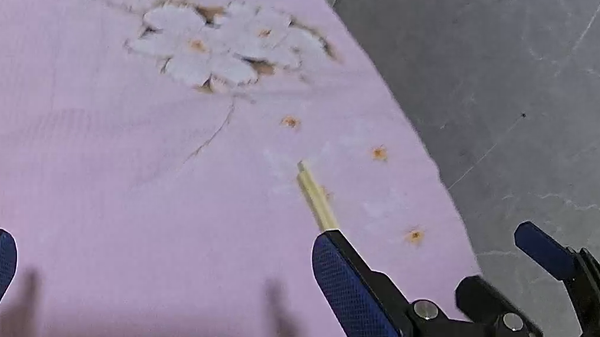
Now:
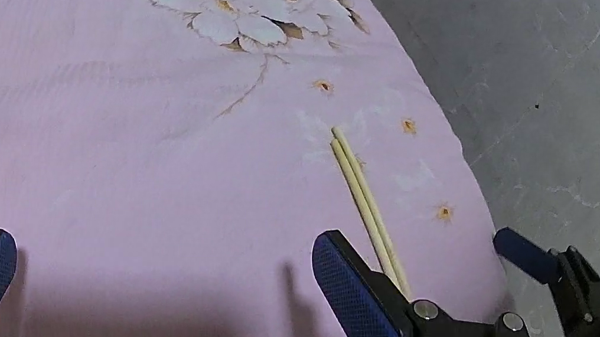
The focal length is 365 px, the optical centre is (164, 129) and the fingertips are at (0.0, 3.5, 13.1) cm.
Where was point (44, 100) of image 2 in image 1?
[29, 146]
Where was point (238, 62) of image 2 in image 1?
[207, 104]
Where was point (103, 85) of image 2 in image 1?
[82, 130]
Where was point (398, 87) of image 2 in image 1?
[370, 115]
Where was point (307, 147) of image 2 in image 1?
[273, 182]
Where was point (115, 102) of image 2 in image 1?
[93, 147]
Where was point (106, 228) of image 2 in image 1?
[88, 262]
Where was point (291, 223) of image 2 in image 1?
[260, 252]
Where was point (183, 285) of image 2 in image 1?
[165, 309]
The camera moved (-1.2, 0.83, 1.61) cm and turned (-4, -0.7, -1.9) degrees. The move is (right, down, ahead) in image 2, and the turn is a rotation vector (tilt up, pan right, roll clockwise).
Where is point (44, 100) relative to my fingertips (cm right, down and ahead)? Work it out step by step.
In image 1: (29, 146)
Lens distortion: too large to triangulate
Estimated depth ≈ 16.6 cm
Right of the camera ≈ -5.7 cm
Down from the camera ≈ -1.4 cm
Offset = (right, down, depth) - fingertips = (-5.7, -1.4, 16.6) - (0.0, 3.5, 13.1) = (-5.7, -4.9, 3.5) cm
Between the fingers? no
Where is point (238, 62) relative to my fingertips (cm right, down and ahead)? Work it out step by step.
In image 1: (207, 104)
Lens distortion: small
Corrected for the turn = (207, 104) rotated by (4, 0.7, 1.9) degrees = (213, 80)
Parallax in x = 213 - 238 = -25 px
Pixels from centre = 213 - 164 = 49 px
Depth = (focal length × move right - pixels from centre × move ahead) / parallax = (365 × (-1.2) - 49 × 1.61) / (-25) = (-438 - 78.89) / (-25) = -516.89 / (-25) = 20.7 cm
Right of the camera = (x - centre x) × depth / focal length = (238 - 164) × 20.7 / 365 = 4.2 cm
Down from the camera = (y - centre y) × depth / focal length = (62 - 129) × 20.7 / 365 = -3.8 cm
Offset = (right, down, depth) - fingertips = (4.2, -3.8, 20.7) - (0.0, 3.5, 13.1) = (4.2, -7.3, 7.6) cm
Between the fingers? no
